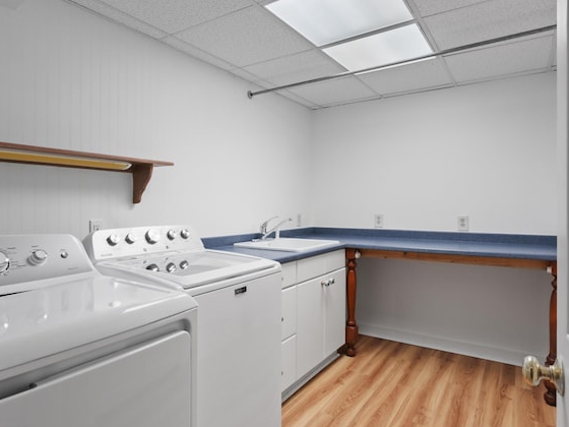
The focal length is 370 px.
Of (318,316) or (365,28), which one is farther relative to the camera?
(318,316)

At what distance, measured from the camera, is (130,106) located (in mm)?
1967

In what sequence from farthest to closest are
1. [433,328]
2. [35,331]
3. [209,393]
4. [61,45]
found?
[433,328], [61,45], [209,393], [35,331]

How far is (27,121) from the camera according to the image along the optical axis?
5.10 ft

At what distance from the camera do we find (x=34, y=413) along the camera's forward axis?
0.75m

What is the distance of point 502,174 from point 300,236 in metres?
1.69

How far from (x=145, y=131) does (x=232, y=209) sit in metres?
0.84

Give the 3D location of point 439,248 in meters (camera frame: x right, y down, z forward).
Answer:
(1.05, 0.24, 2.52)

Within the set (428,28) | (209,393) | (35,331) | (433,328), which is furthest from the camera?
(433,328)

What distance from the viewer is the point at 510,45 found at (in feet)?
7.30

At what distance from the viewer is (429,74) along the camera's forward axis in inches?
105

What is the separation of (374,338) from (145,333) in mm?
2649

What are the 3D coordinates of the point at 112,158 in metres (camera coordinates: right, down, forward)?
(-0.80, -0.26, 1.66)

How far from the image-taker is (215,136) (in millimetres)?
2509

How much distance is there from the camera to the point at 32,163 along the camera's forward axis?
1.55 metres

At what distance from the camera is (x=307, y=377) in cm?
242

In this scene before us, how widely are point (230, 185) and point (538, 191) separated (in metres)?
2.23

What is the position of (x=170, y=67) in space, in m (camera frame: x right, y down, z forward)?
(-0.69, -0.88, 2.18)

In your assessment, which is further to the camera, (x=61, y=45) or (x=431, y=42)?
(x=431, y=42)

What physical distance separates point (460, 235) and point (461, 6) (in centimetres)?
172

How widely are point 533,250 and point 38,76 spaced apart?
2929 millimetres

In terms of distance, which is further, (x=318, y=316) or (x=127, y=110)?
(x=318, y=316)

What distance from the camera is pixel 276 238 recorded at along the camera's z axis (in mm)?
2946
